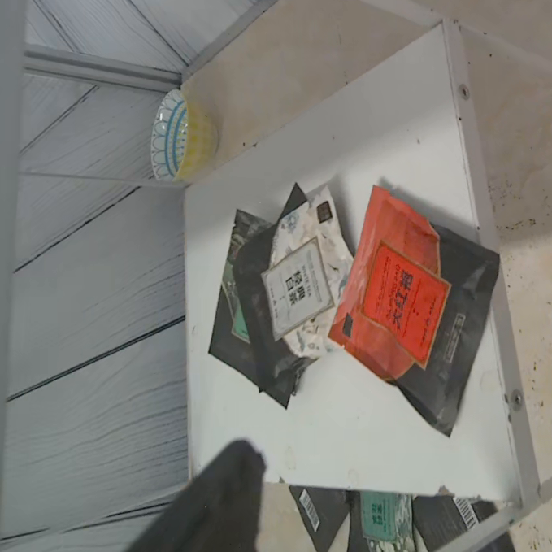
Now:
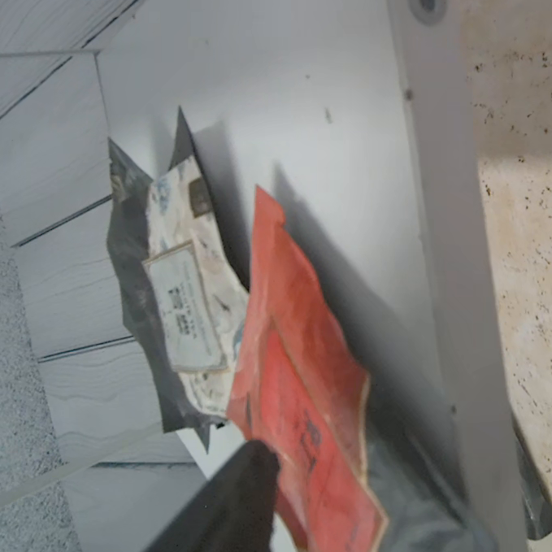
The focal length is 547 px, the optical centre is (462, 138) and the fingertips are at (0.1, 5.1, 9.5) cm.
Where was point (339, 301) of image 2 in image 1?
[425, 211]
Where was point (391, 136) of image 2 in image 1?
[452, 139]
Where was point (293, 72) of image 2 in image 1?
[398, 131]
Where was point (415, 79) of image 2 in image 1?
[462, 114]
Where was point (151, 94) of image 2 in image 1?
[262, 187]
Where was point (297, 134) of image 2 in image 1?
[397, 158]
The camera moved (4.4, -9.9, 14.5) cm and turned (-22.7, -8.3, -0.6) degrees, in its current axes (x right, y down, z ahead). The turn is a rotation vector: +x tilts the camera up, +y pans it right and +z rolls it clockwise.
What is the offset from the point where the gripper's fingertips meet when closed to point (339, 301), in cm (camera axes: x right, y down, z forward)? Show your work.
In image 1: (425, 211)
Lens distortion: small
Corrected for the turn = (425, 211) rotated by (22.7, 8.3, 0.6) degrees = (506, -10)
Disparity in y = -10 - 301 = -311 px
Pixels from centre = -10 - 138 = -148 px
Depth = (focal length * move down - pixels from centre * move ahead) / disparity = (547 * (-9.9) - (-148) * 14.5) / (-311) = (-5415.3 - (-2146)) / (-311) = -3269.3 / (-311) = 10.5 cm
Right of the camera ≈ -2.4 cm
Down from the camera ≈ 2.9 cm
Offset = (right, down, depth) - fingertips = (-2.4, 2.9, 10.5) - (0.1, 5.1, 9.5) = (-2.5, -2.2, 1.0) cm
Is that point where the fingertips would close? no
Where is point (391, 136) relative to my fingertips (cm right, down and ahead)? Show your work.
In image 1: (452, 139)
Lens distortion: small
Corrected for the turn = (452, 139) rotated by (22.7, 8.3, 0.6) degrees = (536, -91)
Disparity in y = -91 - 136 = -227 px
Pixels from centre = -91 - 138 = -229 px
Depth = (focal length * move down - pixels from centre * move ahead) / disparity = (547 * (-9.9) - (-229) * 14.5) / (-227) = (-5415.3 - (-3320.5)) / (-227) = -2094.8 / (-227) = 9.2 cm
Right of the camera = (x - centre x) * depth / focal length = (391 - 462) * 9.2 / 547 = -1.2 cm
Down from the camera = (y - centre y) * depth / focal length = (136 - 138) * 9.2 / 547 = 0.0 cm
Offset = (right, down, depth) - fingertips = (-1.2, 0.0, 9.2) - (0.1, 5.1, 9.5) = (-1.3, -5.1, -0.3) cm
Is that point where the fingertips would close? no
